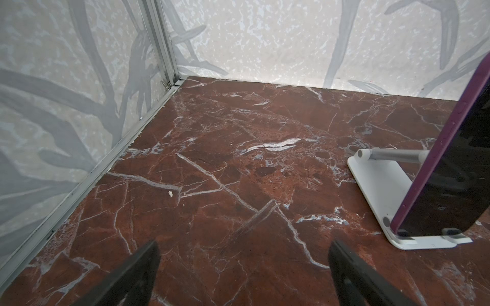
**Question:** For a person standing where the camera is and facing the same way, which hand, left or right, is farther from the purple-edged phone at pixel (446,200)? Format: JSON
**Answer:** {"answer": "left"}

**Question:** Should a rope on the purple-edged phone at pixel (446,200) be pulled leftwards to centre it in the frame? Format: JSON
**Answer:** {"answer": "yes"}

